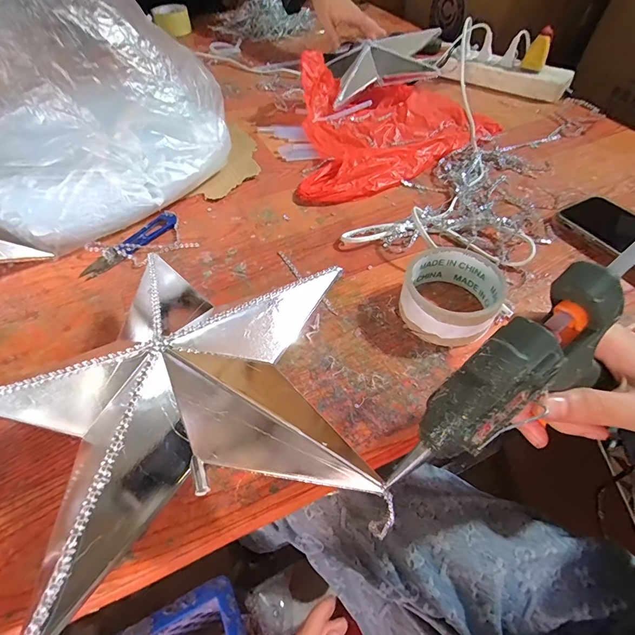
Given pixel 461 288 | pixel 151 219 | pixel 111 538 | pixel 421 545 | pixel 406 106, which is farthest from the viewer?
pixel 406 106

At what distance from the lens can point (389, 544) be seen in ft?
0.965

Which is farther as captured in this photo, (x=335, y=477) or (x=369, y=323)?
(x=369, y=323)

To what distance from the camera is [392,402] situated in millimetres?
293

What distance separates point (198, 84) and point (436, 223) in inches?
13.06

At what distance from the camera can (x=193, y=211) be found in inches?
18.17

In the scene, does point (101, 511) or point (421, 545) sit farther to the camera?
point (421, 545)

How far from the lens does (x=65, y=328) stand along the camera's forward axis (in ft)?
1.144

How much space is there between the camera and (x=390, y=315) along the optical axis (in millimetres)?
347

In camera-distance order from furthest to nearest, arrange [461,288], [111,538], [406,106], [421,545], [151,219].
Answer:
[406,106], [151,219], [461,288], [421,545], [111,538]

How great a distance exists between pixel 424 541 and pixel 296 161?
0.488 m

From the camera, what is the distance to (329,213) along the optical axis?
456 millimetres

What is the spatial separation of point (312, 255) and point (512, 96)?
1.988 feet

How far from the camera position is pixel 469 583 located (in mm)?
290

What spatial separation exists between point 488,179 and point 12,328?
0.573 m

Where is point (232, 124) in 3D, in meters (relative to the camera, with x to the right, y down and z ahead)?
(-0.144, -0.327, 0.622)

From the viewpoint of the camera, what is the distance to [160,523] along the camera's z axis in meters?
0.245

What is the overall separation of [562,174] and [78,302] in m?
0.624

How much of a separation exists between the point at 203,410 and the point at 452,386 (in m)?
0.128

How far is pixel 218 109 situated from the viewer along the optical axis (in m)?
0.471

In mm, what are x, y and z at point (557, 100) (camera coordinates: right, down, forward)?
(454, -410, 695)

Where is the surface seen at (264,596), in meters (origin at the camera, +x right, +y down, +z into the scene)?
(-0.115, 0.610, 0.805)

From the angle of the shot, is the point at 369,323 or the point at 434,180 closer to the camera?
the point at 369,323
